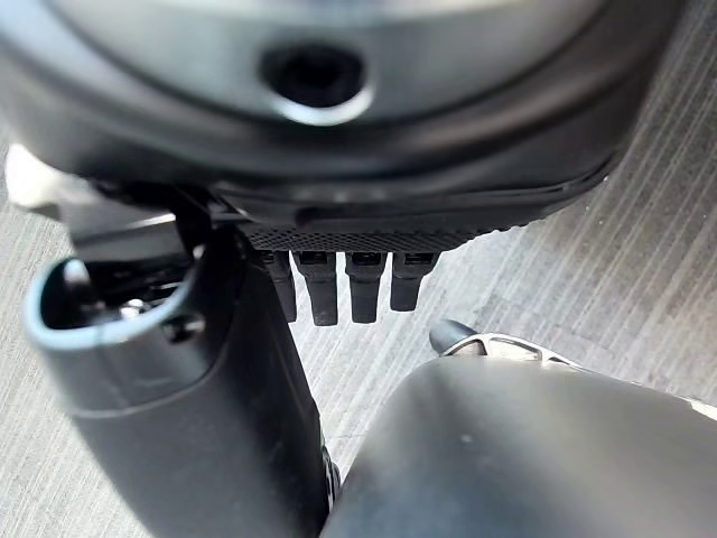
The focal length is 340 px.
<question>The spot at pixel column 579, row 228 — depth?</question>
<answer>It's 55.6 centimeters away.</answer>
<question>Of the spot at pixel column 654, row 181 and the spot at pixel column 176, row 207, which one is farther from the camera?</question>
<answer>The spot at pixel column 654, row 181, it's more distant.</answer>
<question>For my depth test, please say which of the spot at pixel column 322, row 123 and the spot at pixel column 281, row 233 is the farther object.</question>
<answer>That's the spot at pixel column 281, row 233.</answer>
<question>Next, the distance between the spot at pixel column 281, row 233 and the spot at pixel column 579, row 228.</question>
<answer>Looks like 61.8 centimeters.</answer>
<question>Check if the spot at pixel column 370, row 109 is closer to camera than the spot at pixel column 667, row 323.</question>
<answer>Yes.</answer>
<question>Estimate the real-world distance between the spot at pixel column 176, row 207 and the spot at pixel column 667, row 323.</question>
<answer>It comes to 69.8 centimeters.</answer>
